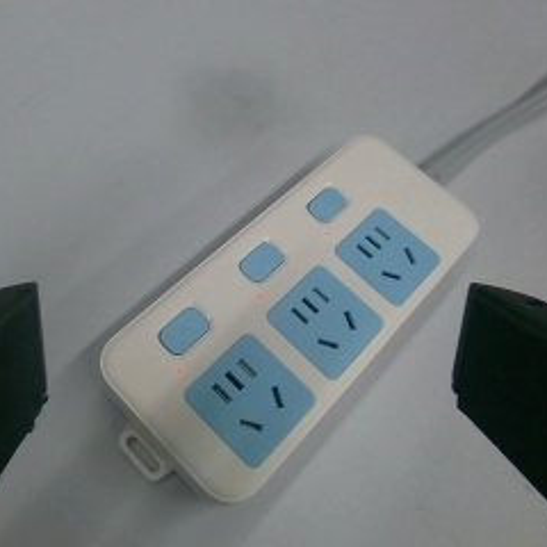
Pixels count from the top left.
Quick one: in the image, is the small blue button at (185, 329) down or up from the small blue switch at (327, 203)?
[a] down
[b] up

[a] down

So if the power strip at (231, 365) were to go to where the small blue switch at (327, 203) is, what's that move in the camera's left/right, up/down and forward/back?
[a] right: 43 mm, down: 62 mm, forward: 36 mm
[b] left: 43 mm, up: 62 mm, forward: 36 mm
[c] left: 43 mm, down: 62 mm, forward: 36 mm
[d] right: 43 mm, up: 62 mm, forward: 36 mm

[d] right: 43 mm, up: 62 mm, forward: 36 mm

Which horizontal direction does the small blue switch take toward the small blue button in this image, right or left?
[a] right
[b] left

[b] left

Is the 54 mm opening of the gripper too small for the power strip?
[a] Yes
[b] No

[a] Yes

